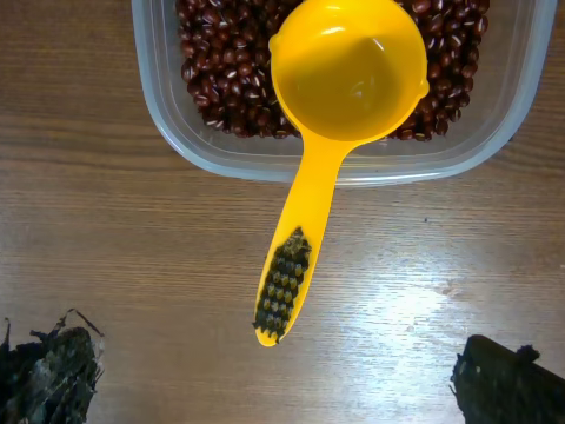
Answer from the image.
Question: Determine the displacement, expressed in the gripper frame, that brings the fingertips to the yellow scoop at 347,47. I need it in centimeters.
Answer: right by 2.7 cm, then up by 6.7 cm, then forward by 9.9 cm

